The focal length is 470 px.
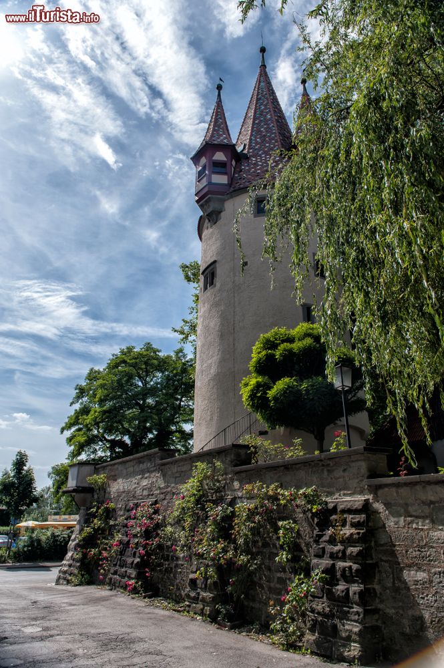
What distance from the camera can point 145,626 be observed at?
6844mm

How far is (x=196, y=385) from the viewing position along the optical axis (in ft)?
57.7

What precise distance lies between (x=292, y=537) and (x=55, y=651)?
3.18 metres

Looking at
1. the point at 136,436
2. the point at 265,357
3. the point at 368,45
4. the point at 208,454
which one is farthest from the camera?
the point at 136,436

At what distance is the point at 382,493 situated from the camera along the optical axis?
216 inches

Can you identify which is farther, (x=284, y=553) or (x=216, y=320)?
(x=216, y=320)

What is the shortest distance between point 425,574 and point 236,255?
13.5m

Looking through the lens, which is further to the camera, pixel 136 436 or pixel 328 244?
pixel 136 436

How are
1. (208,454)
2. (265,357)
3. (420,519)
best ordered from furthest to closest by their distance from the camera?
1. (265,357)
2. (208,454)
3. (420,519)

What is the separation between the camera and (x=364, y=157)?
5.29 m

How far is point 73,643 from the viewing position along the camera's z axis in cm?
587

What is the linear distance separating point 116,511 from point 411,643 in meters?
8.92

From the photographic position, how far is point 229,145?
19.1m

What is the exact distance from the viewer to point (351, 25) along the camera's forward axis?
674cm

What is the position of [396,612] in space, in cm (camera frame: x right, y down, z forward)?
(185, 295, 501)

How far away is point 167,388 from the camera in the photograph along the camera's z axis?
28.2 meters

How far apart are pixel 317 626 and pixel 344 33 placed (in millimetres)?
7874

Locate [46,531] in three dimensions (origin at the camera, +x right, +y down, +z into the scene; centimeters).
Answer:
(-1100, 1235, 2966)

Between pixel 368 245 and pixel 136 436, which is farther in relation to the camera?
pixel 136 436

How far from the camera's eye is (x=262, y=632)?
21.0 ft

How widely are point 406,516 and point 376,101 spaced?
469cm

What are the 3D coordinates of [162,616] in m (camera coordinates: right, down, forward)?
(-0.97, 4.58, 7.70)

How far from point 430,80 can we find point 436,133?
965mm
